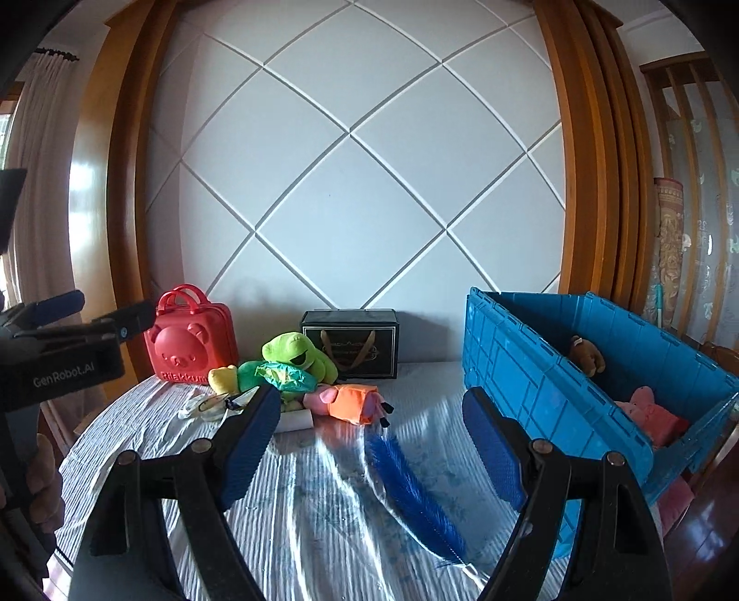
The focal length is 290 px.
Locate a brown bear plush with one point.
(586,353)
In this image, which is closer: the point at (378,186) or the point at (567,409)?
the point at (567,409)
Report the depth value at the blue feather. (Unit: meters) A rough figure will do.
0.42m
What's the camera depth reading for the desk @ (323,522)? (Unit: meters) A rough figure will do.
0.38m
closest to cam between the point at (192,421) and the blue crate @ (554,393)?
the blue crate @ (554,393)
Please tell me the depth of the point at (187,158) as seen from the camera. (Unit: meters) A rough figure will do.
0.72m
